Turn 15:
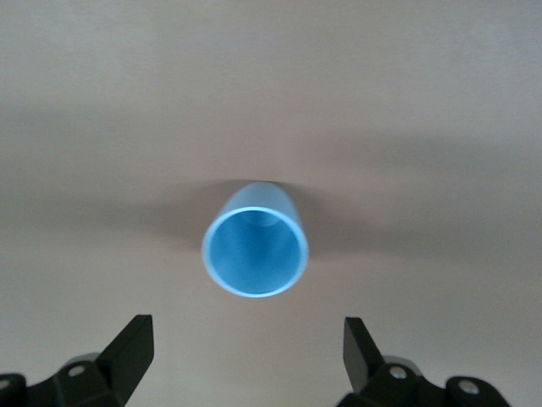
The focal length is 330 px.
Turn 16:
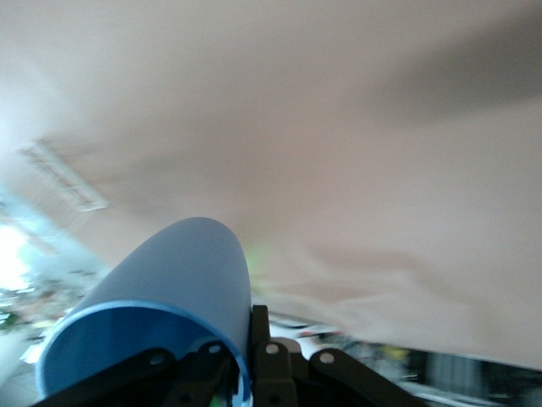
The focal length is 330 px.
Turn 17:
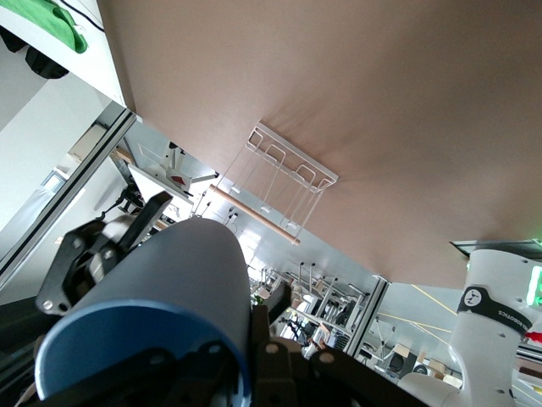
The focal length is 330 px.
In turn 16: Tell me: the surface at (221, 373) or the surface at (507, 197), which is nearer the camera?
surface at (221, 373)
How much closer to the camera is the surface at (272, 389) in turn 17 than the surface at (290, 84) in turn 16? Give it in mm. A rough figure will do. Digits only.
317
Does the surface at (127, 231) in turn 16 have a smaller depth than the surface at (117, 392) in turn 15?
no
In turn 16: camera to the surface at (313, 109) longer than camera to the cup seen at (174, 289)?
yes
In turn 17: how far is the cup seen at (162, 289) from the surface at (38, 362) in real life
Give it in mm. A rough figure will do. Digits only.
51
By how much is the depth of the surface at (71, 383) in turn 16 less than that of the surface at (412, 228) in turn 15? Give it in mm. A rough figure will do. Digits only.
222
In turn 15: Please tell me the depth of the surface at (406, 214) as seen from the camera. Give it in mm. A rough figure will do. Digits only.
346
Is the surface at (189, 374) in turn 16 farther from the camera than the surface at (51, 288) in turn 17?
no
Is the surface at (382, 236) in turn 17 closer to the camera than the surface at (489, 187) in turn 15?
no
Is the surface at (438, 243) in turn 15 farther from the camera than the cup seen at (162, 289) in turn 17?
yes
